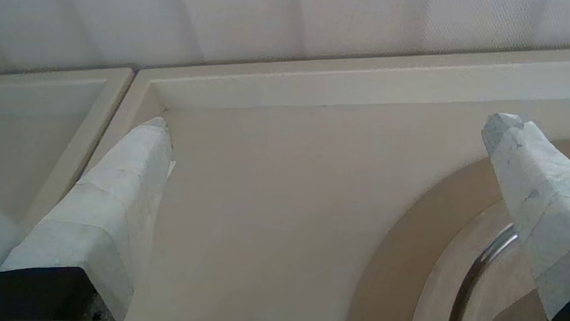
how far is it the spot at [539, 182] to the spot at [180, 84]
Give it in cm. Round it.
Close to 30 centimetres.
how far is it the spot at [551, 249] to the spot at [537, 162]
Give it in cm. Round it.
Close to 2 centimetres.
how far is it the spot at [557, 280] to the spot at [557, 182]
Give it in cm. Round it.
Close to 2 centimetres.
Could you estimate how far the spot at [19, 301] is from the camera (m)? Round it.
0.07 metres or so.
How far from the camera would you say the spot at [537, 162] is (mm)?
100 millimetres.
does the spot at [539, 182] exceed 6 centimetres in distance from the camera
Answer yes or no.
yes
